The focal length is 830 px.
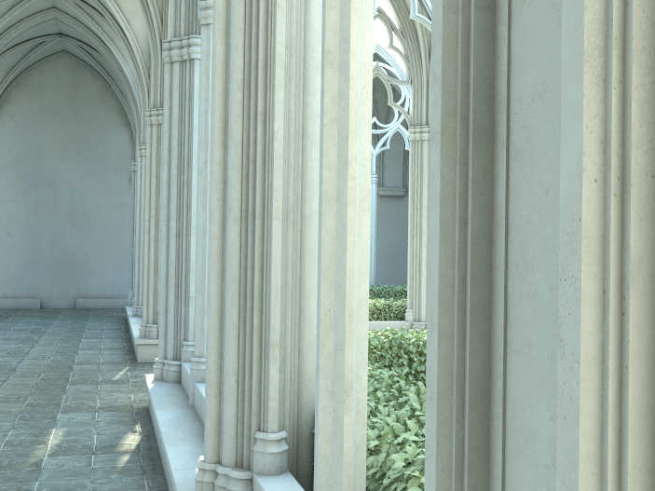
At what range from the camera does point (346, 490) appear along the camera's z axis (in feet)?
9.89

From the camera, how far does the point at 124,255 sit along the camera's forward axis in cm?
2575

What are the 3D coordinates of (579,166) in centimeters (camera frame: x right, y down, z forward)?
(28, -9, 89)

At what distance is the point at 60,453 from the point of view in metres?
7.22

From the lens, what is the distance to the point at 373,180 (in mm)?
23344

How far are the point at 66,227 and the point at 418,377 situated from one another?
1894cm

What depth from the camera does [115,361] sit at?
13.2 meters

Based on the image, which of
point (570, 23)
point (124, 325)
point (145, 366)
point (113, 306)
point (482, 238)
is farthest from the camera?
point (113, 306)

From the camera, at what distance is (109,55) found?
21.1m

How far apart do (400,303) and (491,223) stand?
13.9 meters

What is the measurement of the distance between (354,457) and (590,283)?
230 centimetres

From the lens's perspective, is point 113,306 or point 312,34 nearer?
point 312,34

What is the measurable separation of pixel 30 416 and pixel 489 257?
841 centimetres

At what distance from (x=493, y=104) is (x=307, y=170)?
11.2 feet

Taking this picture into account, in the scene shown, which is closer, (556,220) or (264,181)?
(556,220)

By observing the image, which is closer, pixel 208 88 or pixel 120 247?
pixel 208 88

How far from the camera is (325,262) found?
3.07 metres

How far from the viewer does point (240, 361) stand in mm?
4514

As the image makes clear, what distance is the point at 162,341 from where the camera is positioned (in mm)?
9055

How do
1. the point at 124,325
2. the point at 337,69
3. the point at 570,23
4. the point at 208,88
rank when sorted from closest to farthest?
the point at 570,23 → the point at 337,69 → the point at 208,88 → the point at 124,325

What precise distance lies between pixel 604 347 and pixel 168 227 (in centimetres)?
845

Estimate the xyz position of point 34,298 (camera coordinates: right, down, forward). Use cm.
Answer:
(-877, 159, 2509)

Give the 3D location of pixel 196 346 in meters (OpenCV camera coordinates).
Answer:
(-1.18, 0.91, 7.52)
